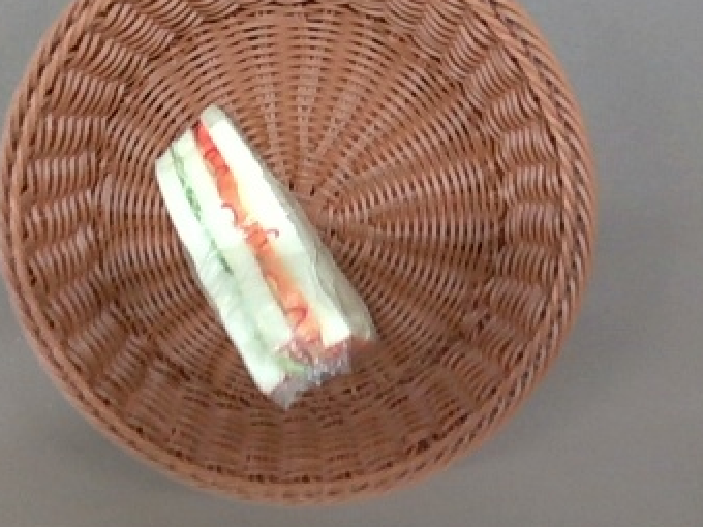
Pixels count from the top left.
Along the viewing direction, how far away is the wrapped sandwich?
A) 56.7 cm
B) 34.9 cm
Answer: B)
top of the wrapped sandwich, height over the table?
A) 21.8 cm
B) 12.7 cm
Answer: B)
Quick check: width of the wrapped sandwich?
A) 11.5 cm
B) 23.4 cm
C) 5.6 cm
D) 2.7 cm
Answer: C)
